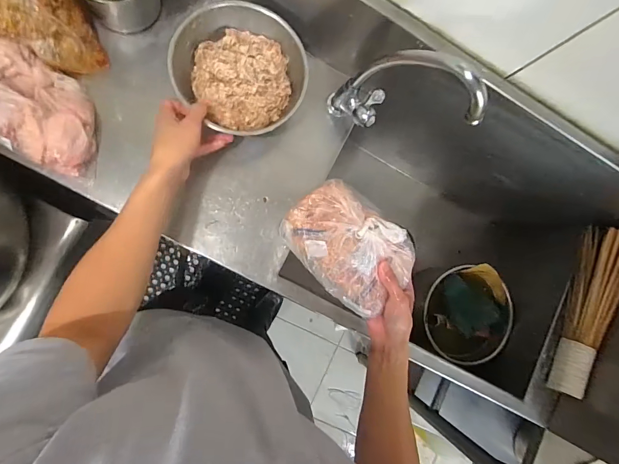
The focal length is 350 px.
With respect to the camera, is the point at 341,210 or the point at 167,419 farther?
the point at 341,210

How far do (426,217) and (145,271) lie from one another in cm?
68.5

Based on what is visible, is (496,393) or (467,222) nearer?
(496,393)

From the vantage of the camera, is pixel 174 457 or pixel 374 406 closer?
pixel 174 457

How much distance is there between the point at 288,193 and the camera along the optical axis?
1.882ft

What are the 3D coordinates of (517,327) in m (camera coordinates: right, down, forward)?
(0.415, 0.192, 0.732)

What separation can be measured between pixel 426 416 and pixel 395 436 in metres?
0.632

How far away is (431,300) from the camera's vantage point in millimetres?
716

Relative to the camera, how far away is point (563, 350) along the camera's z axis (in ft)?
2.105

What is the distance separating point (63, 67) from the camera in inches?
18.92

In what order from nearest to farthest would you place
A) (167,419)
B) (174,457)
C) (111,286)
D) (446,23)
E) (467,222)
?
(174,457)
(167,419)
(111,286)
(446,23)
(467,222)

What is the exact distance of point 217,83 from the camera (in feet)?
1.633

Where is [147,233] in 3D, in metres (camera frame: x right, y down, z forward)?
(-0.189, 0.001, 0.394)

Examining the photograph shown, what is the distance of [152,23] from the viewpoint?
0.529 metres

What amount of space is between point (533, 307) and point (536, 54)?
1.594 ft

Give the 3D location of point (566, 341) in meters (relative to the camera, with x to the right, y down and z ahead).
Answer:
(0.447, 0.191, 0.642)

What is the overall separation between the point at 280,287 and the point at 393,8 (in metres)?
0.424

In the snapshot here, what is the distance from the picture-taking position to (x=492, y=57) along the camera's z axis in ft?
1.597

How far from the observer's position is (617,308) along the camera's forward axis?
61.1 cm

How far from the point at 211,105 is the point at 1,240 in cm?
42.9

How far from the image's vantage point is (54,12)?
0.450 metres

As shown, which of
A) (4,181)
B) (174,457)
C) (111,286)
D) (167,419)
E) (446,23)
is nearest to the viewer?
(174,457)

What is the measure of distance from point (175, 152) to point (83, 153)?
0.168m
